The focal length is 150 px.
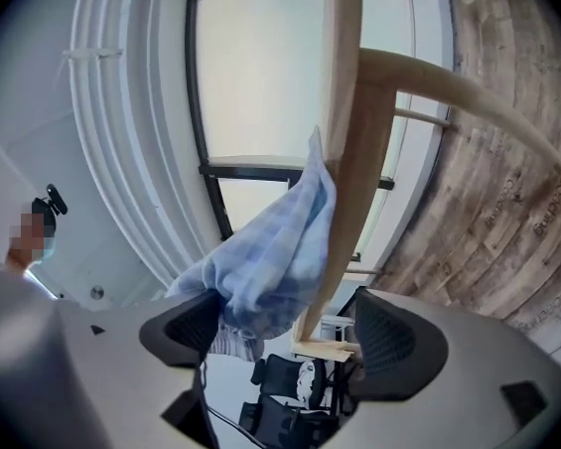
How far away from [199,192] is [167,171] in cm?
35.8

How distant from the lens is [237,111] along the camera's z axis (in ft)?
3.298

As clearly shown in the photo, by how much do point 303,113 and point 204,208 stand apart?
127.2cm

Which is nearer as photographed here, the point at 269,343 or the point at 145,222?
the point at 145,222

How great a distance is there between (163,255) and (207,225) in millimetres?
549

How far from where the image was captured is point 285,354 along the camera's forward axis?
171.0 cm

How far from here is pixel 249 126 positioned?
1.069 metres

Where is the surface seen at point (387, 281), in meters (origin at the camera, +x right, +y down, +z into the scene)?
(0.951, 0.518, 1.134)

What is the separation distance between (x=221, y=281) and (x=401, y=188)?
1212 mm

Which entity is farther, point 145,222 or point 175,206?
point 175,206

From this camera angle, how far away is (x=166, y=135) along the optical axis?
2.872 ft

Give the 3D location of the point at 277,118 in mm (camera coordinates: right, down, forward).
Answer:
(-24, -802, 994)

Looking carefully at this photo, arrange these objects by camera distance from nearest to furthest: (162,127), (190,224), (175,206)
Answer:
(162,127) < (175,206) < (190,224)

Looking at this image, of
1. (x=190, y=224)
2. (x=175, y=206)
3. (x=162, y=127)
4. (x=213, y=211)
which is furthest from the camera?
(x=213, y=211)

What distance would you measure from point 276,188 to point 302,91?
0.846 m

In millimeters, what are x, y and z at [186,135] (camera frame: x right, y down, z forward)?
(-801, -743, 1032)

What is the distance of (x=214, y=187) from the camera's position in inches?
55.78

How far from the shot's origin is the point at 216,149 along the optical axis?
1243 millimetres

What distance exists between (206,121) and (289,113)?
0.747 meters

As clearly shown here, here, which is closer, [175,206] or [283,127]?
[283,127]

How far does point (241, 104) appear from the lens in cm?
96.8

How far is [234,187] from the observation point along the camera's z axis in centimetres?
148.3

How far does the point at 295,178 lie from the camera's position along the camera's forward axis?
45.55 inches
